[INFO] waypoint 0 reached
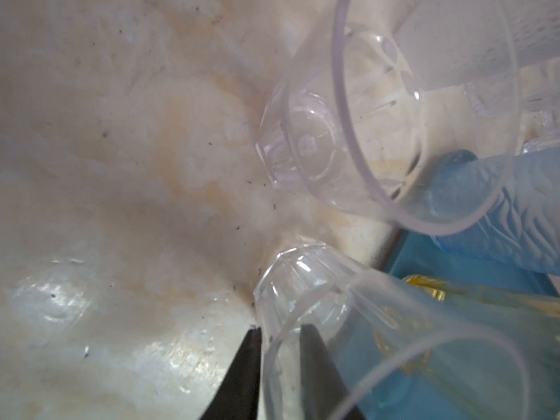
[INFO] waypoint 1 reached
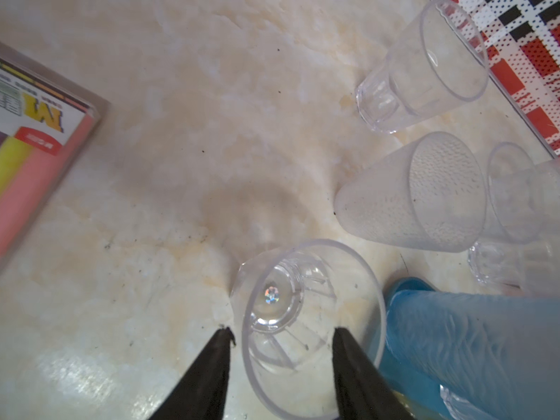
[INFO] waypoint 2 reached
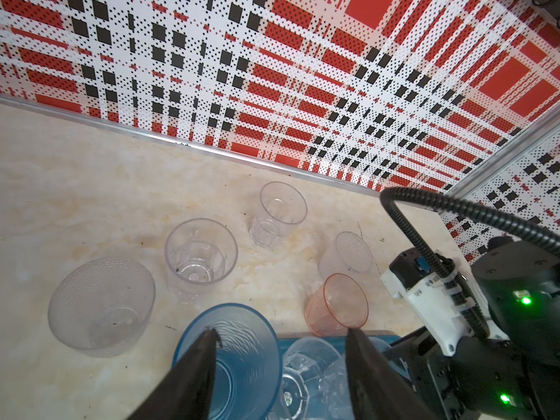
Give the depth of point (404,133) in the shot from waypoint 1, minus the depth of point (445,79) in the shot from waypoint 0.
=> 13.3 cm
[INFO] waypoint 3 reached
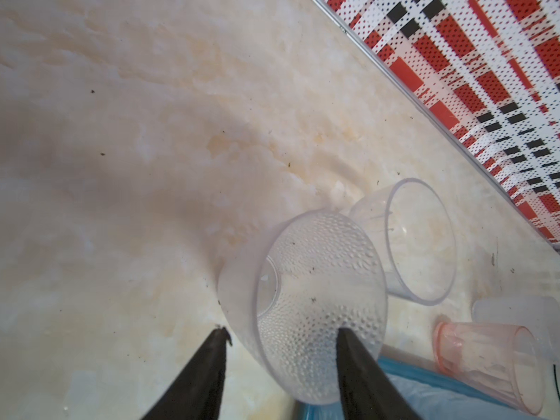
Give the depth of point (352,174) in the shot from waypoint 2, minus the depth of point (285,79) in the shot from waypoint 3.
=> 44.8 cm
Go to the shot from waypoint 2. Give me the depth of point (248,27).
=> approx. 39.7 cm
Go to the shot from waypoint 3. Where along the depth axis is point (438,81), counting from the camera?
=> approx. 40.7 cm
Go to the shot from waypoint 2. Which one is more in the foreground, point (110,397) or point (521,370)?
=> point (521,370)
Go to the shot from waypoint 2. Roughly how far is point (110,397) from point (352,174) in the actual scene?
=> approx. 66.0 cm
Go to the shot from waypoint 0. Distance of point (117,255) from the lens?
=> approx. 11.4 cm
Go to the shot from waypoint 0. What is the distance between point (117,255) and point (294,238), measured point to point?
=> approx. 9.6 cm
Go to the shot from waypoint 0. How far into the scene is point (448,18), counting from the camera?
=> approx. 13.5 cm
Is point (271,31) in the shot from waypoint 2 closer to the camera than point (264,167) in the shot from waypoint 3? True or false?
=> false
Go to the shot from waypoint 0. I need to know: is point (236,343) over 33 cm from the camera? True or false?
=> false
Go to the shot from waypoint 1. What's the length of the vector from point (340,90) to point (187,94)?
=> approx. 16.1 cm
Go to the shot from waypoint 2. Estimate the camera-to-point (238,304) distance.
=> approx. 20.7 cm
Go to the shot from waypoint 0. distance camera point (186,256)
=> approx. 12.7 cm
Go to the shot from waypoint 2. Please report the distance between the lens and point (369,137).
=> approx. 60.8 cm
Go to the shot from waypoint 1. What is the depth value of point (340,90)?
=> approx. 26.1 cm
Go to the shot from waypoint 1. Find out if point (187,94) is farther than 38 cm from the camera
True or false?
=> false
